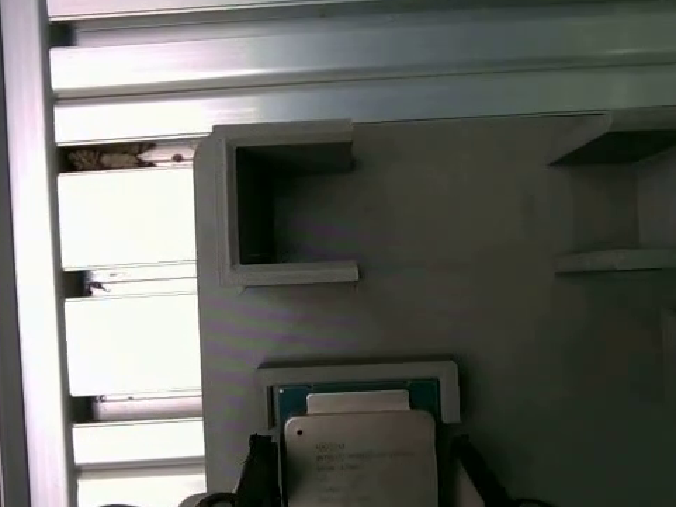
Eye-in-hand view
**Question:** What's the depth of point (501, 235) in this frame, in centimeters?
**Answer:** Roughly 17 centimeters.

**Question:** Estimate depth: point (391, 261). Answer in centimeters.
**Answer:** 17 centimeters, roughly.

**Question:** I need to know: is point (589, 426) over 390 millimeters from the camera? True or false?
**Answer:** False

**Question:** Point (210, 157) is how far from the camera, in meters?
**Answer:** About 0.17 meters from the camera.

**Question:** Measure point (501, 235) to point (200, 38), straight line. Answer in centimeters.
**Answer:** About 11 centimeters.

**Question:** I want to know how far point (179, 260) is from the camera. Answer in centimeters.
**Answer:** Point (179, 260) sits about 17 centimeters away.

